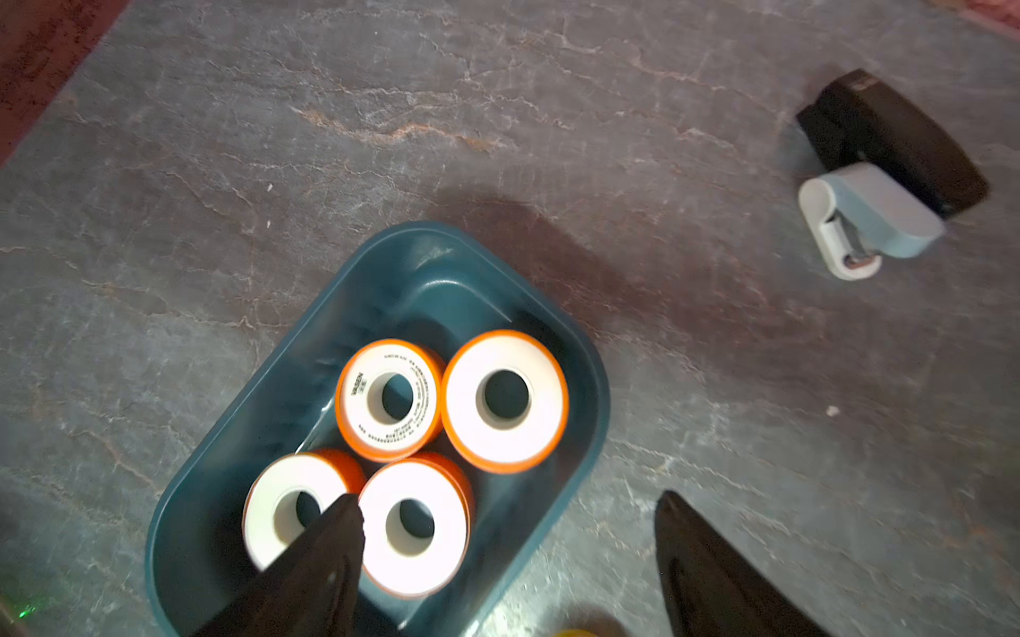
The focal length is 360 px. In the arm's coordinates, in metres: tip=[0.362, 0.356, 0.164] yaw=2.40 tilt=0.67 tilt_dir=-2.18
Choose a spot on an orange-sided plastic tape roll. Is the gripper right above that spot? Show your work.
Orange-sided plastic tape roll: at (504, 445)
Spot straight below the gripper: (524, 455)
Offset right in the picture: about -0.010 m
Offset up in the picture: about 0.004 m
Picture right, in the arm's axes = (cos(yaw), sin(yaw)) = (cos(2.40), sin(2.40)) = (-0.737, 0.675)
Picture up, in the arm's axes = (-sin(yaw), cos(yaw)) = (-0.675, -0.737)
Move = offset right * picture right + offset up * picture up = -0.010 * (-0.737, 0.675) + 0.004 * (-0.675, -0.737) = (0.005, -0.010) m
Goal = tip + move = (0.362, 0.356) + (0.005, -0.010) = (0.367, 0.346) m
Distance to move = sqrt(0.005^2 + (-0.010)^2) = 0.011 m
Lined up (within 0.02 m)? 0.011 < 0.02, so yes
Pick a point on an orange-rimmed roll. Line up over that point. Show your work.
Orange-rimmed roll: at (384, 439)
Spot straight below the gripper: (524, 455)
Offset right in the picture: about -0.088 m
Offset up in the picture: about 0.003 m
Picture right, in the arm's axes = (cos(yaw), sin(yaw)) = (cos(2.40), sin(2.40)) = (-0.737, 0.675)
Picture up, in the arm's axes = (-sin(yaw), cos(yaw)) = (-0.675, -0.737)
Move = offset right * picture right + offset up * picture up = -0.088 * (-0.737, 0.675) + 0.003 * (-0.675, -0.737) = (0.063, -0.062) m
Goal = tip + move = (0.362, 0.356) + (0.063, -0.062) = (0.425, 0.294) m
Distance to move = sqrt(0.063^2 + (-0.062)^2) = 0.088 m
Already lined up (within 0.02 m)? 0.088 >= 0.02, so no
